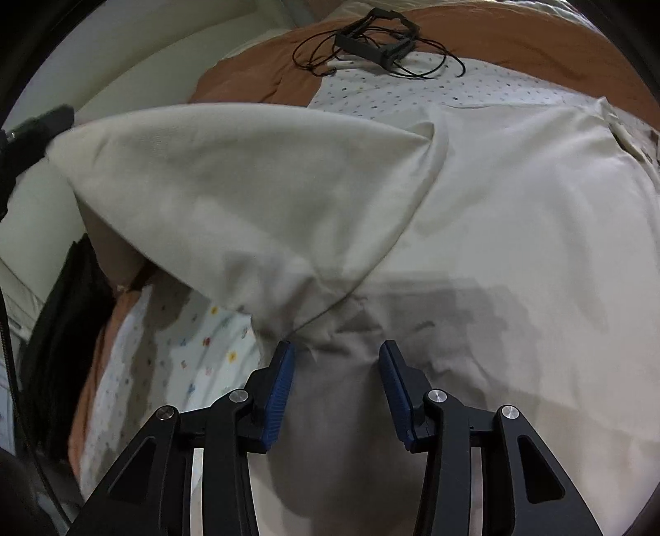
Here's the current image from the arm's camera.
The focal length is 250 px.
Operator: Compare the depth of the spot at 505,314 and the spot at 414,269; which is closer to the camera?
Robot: spot at 505,314
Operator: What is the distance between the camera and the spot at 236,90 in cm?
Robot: 36.1
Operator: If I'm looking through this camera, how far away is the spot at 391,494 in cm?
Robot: 7.4
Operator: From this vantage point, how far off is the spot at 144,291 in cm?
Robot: 21.3
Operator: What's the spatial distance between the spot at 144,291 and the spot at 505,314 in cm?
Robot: 29.9
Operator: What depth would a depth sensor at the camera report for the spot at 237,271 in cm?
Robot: 11.9
